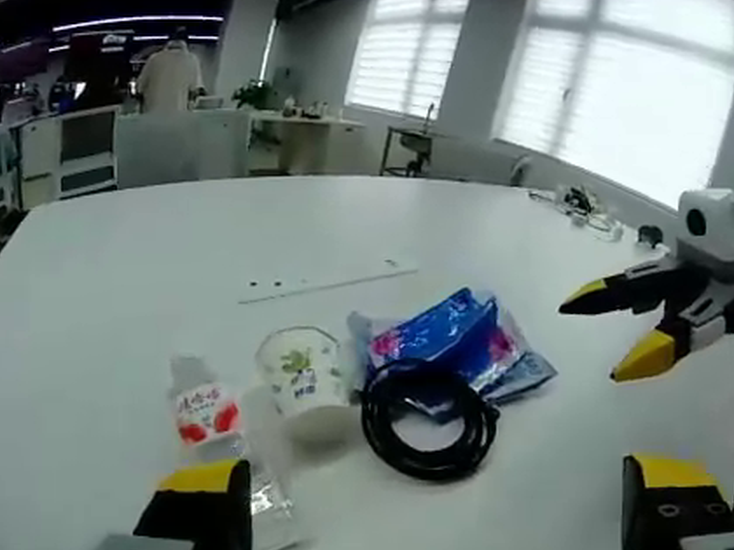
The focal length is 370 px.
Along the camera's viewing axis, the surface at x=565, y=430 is 30.8 centimetres out.
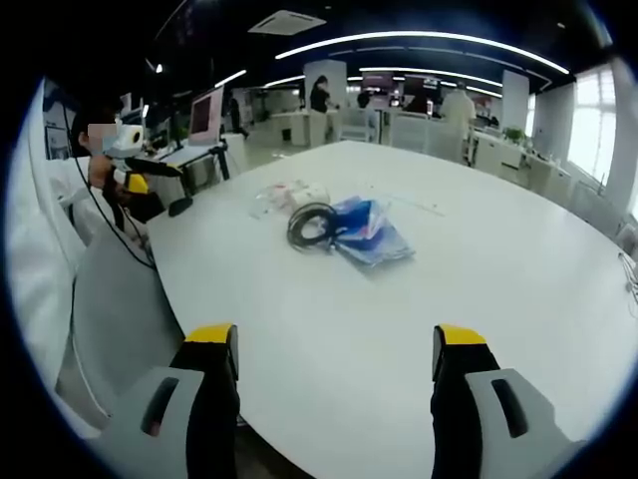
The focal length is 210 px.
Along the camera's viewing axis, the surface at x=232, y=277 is 34.2 centimetres out.
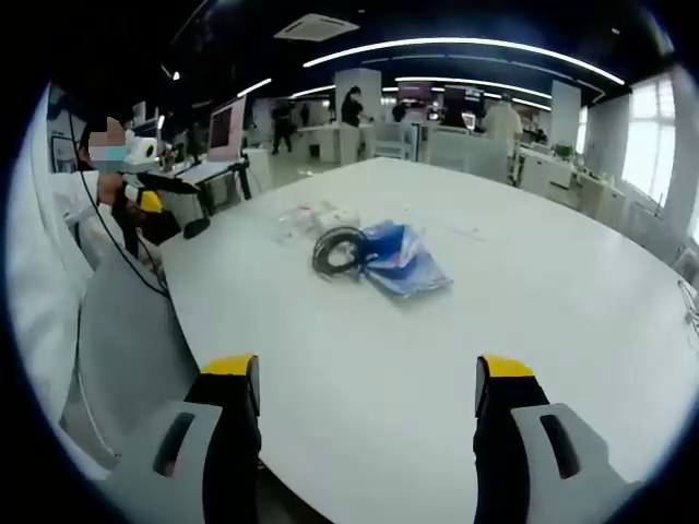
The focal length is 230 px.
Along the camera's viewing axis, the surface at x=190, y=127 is 103.4 centimetres out.
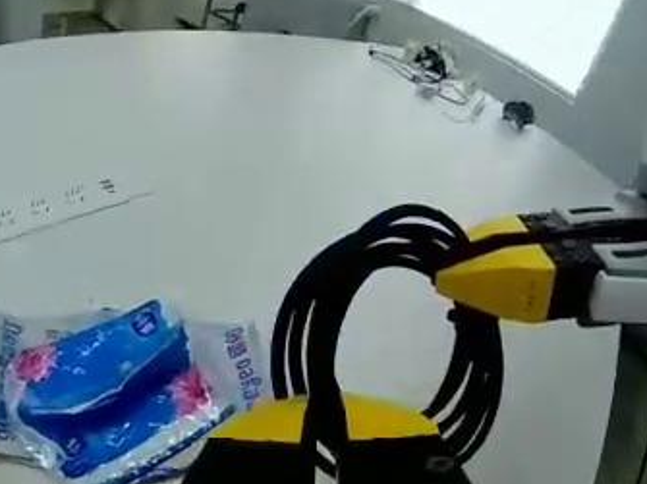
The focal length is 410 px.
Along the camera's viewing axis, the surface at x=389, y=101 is 97.7 centimetres out.
